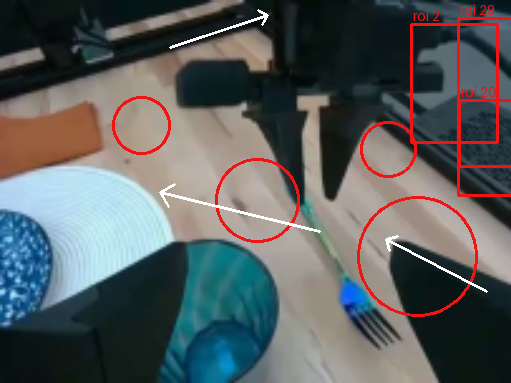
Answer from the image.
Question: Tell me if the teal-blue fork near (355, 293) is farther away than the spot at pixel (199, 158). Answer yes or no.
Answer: No

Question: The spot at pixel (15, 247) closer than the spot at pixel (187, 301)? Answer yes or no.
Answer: No

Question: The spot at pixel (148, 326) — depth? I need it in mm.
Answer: 77

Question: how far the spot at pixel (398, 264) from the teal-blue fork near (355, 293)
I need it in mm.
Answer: 220

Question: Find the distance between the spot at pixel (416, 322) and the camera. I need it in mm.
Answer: 91

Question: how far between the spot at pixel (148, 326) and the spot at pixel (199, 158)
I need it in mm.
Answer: 378

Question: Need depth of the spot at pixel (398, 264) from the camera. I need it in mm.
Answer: 101

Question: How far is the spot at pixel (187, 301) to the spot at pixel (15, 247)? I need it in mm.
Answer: 223

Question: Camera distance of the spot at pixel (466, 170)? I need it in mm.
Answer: 383

